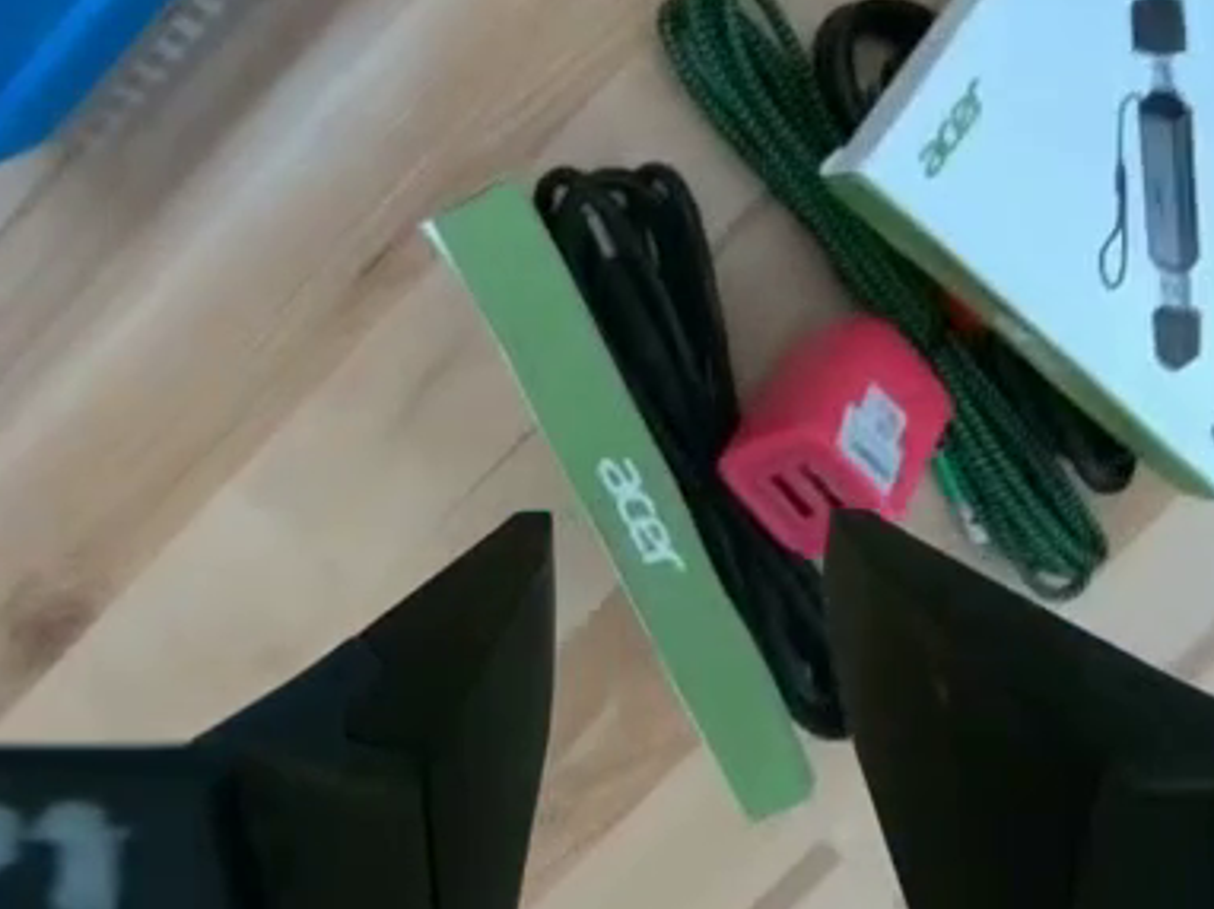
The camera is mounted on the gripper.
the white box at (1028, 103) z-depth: 201 mm
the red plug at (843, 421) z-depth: 210 mm
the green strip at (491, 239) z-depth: 159 mm
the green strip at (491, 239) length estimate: 116 mm
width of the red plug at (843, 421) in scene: 49 mm
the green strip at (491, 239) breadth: 14 mm
